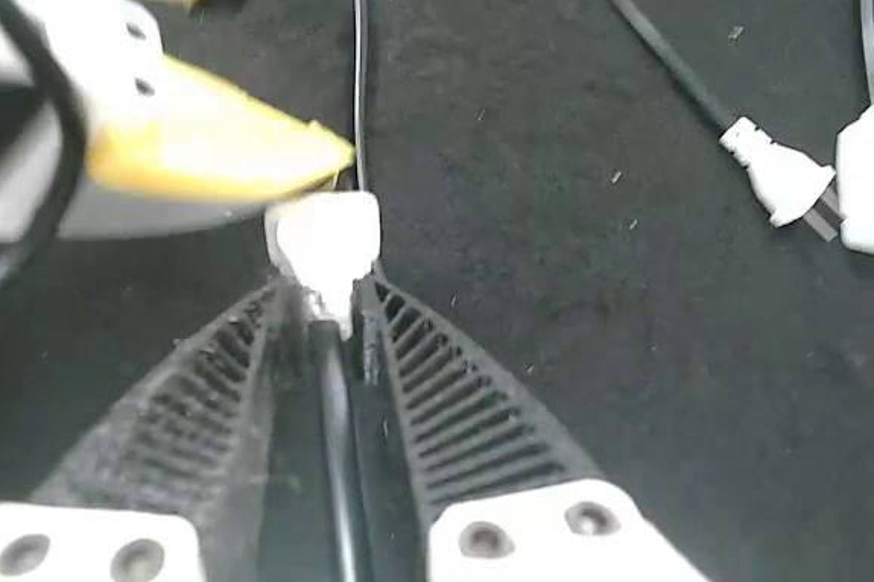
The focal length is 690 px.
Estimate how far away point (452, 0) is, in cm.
25.5
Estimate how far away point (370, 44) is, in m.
0.243
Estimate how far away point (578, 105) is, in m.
0.254
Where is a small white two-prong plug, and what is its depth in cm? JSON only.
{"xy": [326, 239], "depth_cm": 13.2}
